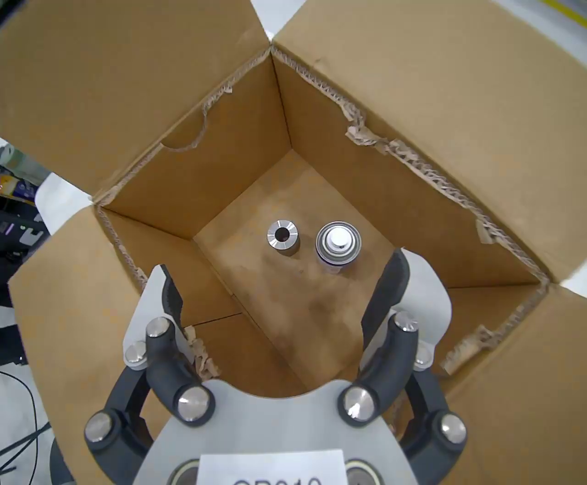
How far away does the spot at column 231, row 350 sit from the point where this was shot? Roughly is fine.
Along the camera's viewing axis, the spot at column 231, row 350 is 9 inches out.
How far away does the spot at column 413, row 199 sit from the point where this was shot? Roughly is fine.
Along the camera's viewing axis, the spot at column 413, row 199 is 8 inches out.
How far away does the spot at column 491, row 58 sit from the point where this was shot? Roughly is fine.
Along the camera's viewing axis, the spot at column 491, row 58 is 6 inches out.
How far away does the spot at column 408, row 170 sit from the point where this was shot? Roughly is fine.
Along the camera's viewing axis, the spot at column 408, row 170 is 7 inches out.
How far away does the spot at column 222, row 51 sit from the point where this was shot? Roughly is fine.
Along the camera's viewing axis, the spot at column 222, row 51 is 7 inches out.
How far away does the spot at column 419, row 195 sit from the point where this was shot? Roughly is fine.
Along the camera's viewing axis, the spot at column 419, row 195 is 7 inches out.
